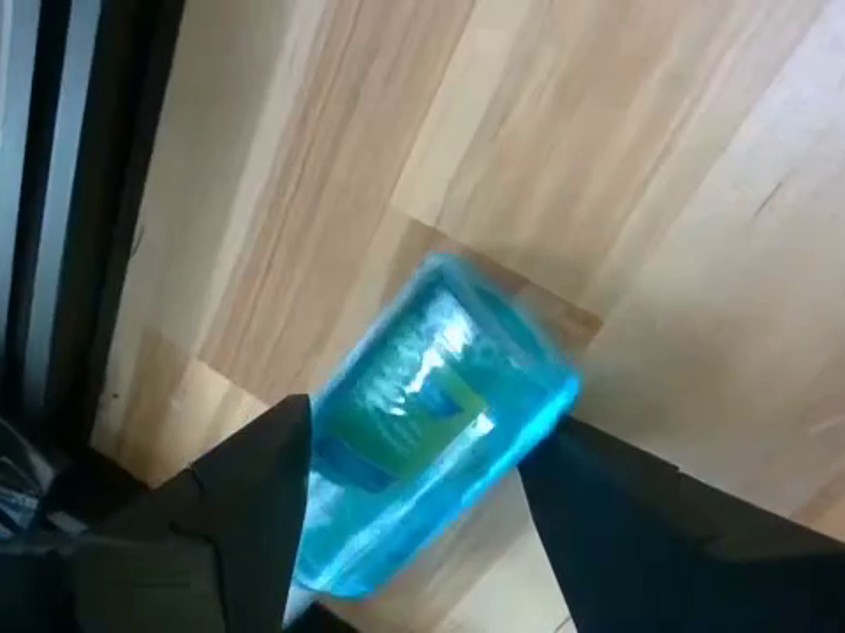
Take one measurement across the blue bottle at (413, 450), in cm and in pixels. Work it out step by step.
Physical size ≈ 3.1 cm
Endpoints: (333, 380), (473, 503)
Apparent size = √((473 - 333)² + (503 - 380)²) = 186 px
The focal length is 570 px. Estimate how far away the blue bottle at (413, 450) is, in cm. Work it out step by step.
Depth = focal length × physical size / apparent size = 570 × 3.1 / 186 = 9.5 cm
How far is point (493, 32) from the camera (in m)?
0.087
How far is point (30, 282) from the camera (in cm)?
12.4
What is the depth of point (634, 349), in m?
0.095
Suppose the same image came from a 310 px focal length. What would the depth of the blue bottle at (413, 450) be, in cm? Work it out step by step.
Depth = focal length × physical size / apparent size = 310 × 3.1 / 186 = 5.2 cm
